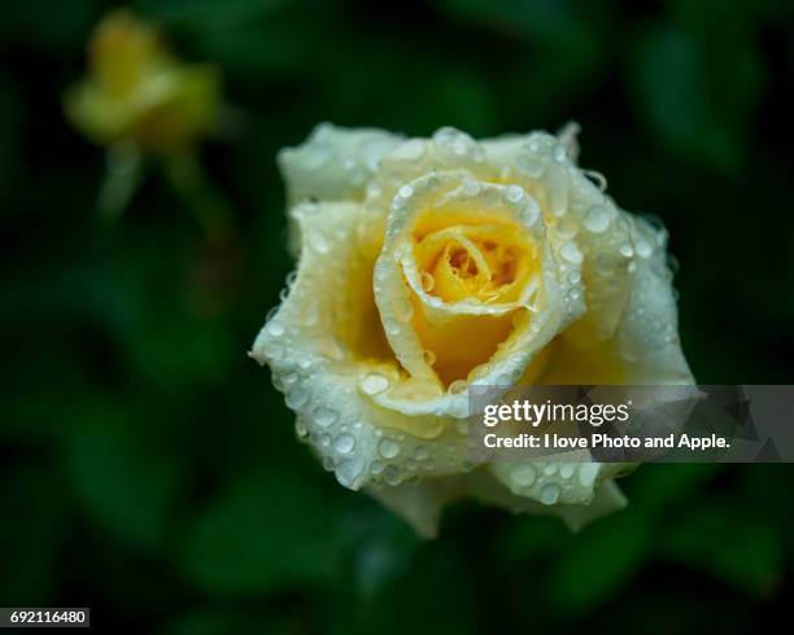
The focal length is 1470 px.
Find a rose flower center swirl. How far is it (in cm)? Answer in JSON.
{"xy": [463, 281], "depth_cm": 28.5}
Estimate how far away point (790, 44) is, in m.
0.39
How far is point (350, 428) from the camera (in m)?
0.28
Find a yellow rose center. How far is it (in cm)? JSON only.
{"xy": [470, 277], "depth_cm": 28.7}
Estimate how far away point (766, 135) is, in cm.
40.7
